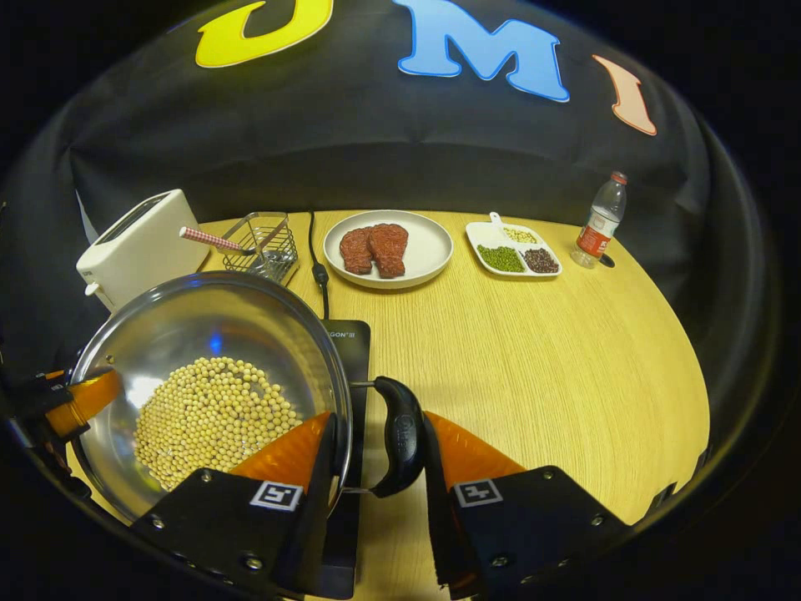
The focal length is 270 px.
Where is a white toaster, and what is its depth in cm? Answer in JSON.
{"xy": [149, 243], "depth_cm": 26.8}
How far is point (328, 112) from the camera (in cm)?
35.9
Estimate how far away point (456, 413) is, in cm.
24.4
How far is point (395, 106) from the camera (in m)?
0.347
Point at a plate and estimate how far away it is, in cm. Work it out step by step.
Pixel: (427, 253)
Endpoints: (324, 249), (453, 249)
Apparent span = 453 - 324 = 129 px
Actual span ≈ 20.3 cm
Distance from the camera = focal length × actual span / apparent span = 270 × 20.3 / 129 = 42.5 cm
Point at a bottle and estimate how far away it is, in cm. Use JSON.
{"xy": [594, 236], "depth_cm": 34.0}
